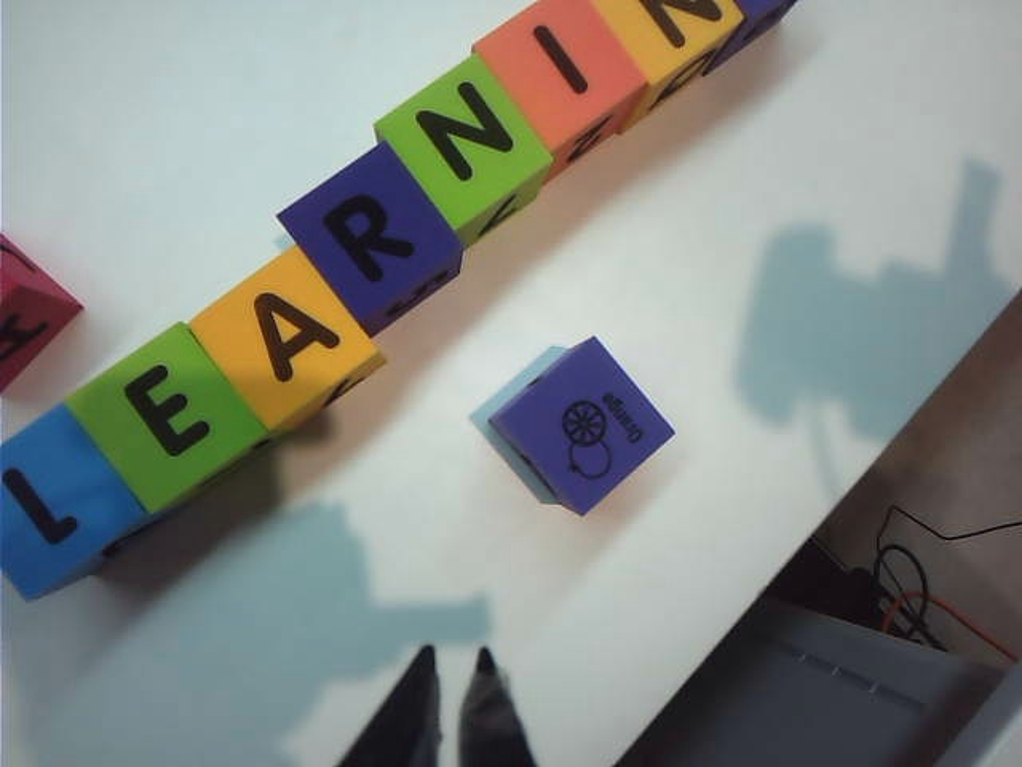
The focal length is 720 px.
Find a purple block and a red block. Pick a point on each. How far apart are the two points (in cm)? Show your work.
Purple block: at (371, 230), depth ≈ 27.4 cm
Red block: at (37, 307), depth ≈ 27.9 cm
Difference in the image plane ≈ 13.2 cm
Depth difference = 27.9 − 27.4 = 0.5 cm
Distance = √(difference in the image plane² + depth difference²) = √(13.2² + 0.5²) = 13.2 cm
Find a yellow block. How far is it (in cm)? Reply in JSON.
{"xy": [673, 43], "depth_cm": 29.4}
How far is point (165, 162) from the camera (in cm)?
31.6
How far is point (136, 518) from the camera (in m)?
0.259
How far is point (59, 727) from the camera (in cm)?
29.9
